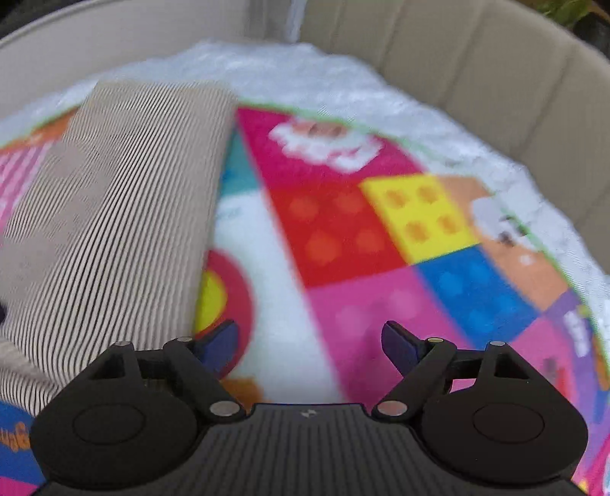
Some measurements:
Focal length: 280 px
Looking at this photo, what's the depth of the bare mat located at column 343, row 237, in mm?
Somewhere near 215 mm.
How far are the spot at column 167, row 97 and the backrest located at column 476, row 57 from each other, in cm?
Best guess: 54.3 cm.
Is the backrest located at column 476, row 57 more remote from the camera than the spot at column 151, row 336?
yes
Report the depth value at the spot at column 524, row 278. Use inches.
It's 8.7 in away.
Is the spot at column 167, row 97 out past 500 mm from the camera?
no
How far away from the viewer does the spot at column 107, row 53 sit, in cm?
Approximately 84.5 cm.
